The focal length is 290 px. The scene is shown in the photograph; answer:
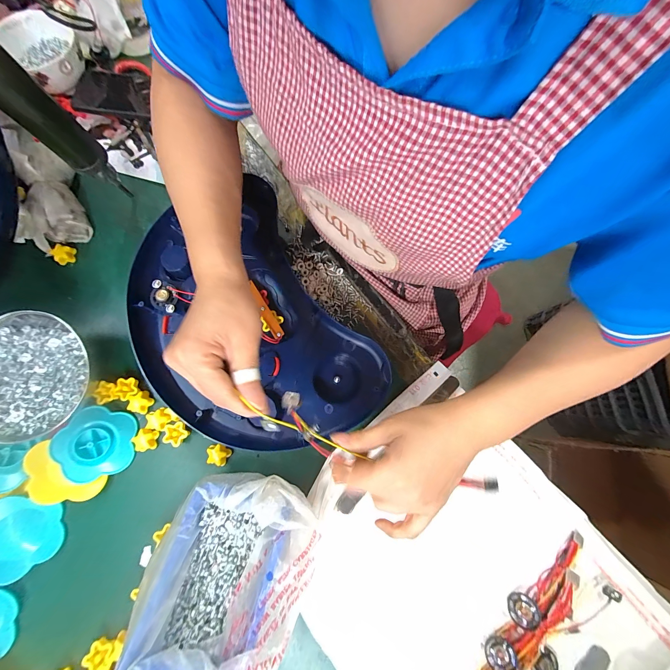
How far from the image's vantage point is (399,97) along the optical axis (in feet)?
0.504

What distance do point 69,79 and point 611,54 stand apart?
2.064 feet

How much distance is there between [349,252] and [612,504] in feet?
4.325

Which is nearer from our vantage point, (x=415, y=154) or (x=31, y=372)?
(x=415, y=154)

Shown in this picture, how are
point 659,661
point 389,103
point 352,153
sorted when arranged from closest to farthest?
point 389,103
point 352,153
point 659,661

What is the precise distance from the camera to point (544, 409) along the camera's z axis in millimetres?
232

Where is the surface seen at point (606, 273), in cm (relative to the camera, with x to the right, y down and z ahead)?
(17.7, -4.0, 18.7)

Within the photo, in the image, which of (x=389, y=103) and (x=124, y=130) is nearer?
(x=389, y=103)

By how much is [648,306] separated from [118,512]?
0.503m

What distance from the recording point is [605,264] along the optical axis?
0.181 metres

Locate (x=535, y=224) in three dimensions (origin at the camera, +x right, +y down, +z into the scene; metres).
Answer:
(0.123, -0.068, 0.176)

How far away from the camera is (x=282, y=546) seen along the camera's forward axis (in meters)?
0.260

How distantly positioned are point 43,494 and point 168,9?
1.491 ft

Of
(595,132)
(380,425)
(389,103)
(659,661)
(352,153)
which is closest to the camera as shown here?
(595,132)

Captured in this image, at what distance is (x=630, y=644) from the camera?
0.293 metres

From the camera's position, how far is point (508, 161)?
0.152 m

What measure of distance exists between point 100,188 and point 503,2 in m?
0.503

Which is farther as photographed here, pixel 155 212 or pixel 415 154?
pixel 155 212

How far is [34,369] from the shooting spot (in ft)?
1.017

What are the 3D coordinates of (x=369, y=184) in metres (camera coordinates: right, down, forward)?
(0.024, -0.108, 0.206)

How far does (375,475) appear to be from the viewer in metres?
0.212

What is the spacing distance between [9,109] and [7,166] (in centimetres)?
9.5

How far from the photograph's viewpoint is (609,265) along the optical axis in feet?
0.588
